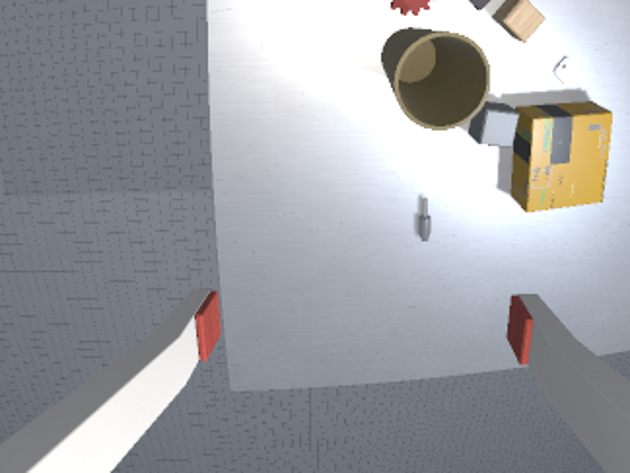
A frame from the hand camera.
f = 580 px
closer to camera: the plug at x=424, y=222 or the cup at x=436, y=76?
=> The cup
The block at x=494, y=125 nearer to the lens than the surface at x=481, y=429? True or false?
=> True
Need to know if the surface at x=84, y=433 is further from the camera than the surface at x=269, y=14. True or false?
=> False
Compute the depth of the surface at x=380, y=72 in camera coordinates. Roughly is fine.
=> 17 inches
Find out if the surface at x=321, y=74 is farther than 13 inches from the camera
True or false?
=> True
